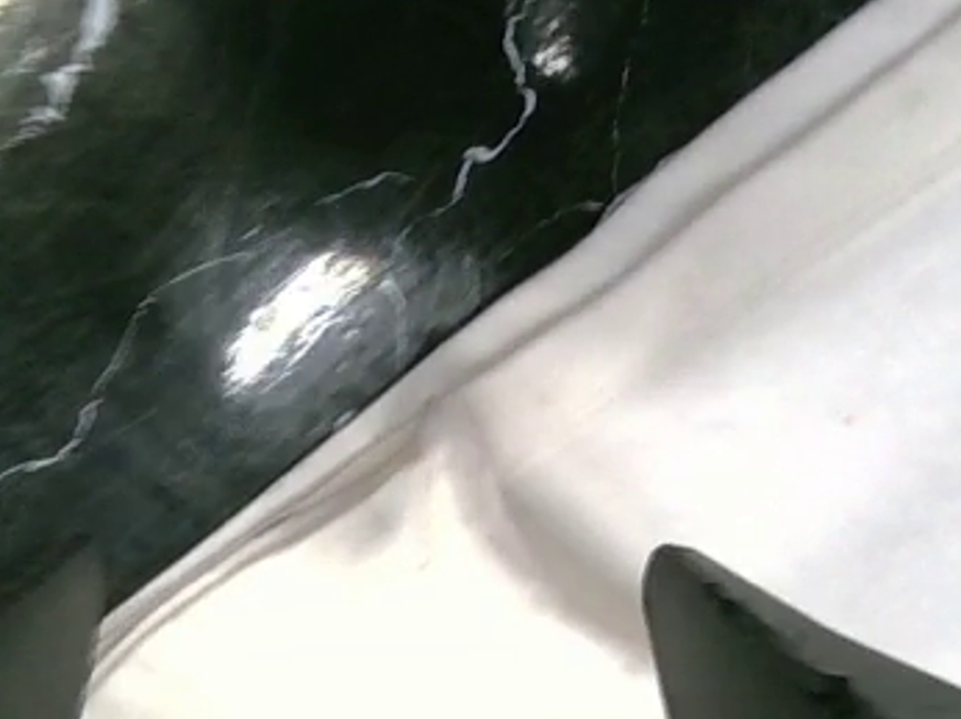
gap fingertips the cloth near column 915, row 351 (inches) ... 3.7
